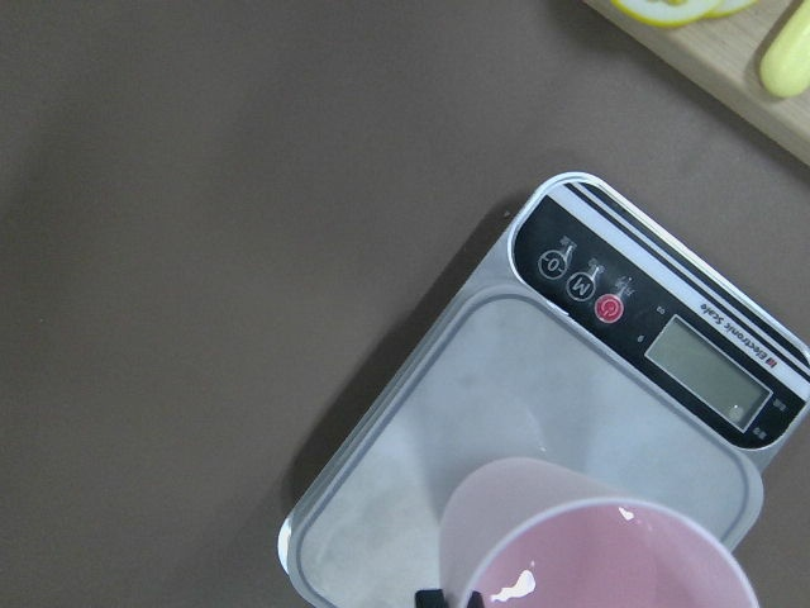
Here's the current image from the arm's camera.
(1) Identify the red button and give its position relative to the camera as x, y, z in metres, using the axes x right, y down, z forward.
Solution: (0.083, 0.001, 0.238)
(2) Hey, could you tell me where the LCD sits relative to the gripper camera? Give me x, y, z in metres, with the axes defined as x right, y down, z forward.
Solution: (0.124, 0.026, 0.242)
